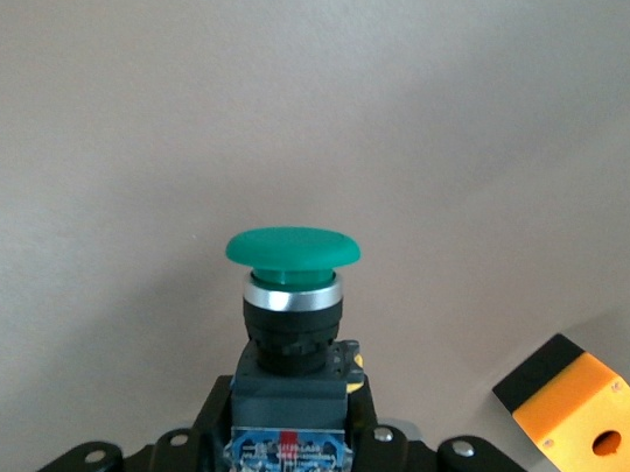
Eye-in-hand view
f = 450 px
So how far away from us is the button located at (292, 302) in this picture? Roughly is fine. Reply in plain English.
About 12 centimetres.

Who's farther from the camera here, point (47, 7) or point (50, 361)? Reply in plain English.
Point (50, 361), it's more distant.

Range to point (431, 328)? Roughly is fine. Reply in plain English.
About 34 centimetres from the camera.

